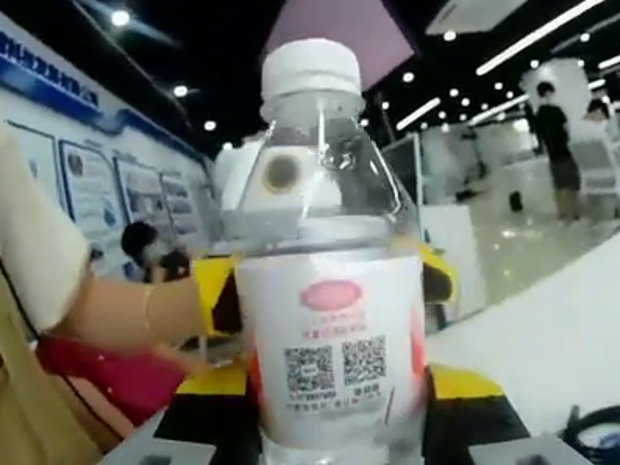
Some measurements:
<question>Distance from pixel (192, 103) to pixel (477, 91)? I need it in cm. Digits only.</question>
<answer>453</answer>
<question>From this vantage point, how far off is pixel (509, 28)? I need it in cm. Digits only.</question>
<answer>336</answer>
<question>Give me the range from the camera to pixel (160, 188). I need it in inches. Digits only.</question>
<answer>129</answer>
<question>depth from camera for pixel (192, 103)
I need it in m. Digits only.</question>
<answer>3.91</answer>
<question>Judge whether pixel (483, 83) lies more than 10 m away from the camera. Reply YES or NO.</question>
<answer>NO</answer>
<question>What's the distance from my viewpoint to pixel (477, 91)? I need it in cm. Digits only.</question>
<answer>479</answer>
